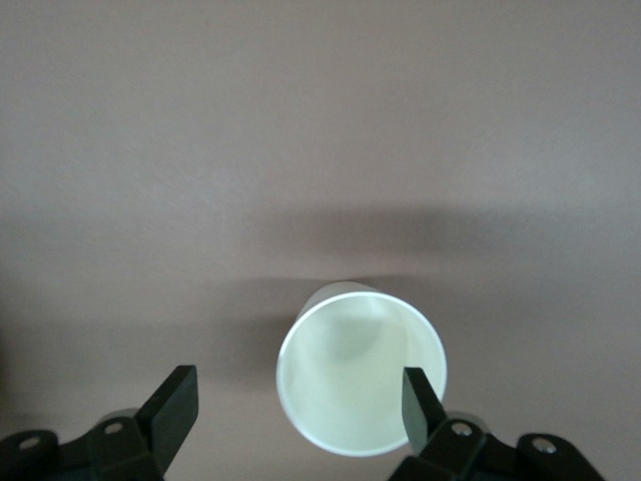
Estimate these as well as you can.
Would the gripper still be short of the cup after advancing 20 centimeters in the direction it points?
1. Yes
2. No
2. No
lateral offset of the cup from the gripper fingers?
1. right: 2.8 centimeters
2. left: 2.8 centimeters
1. right: 2.8 centimeters
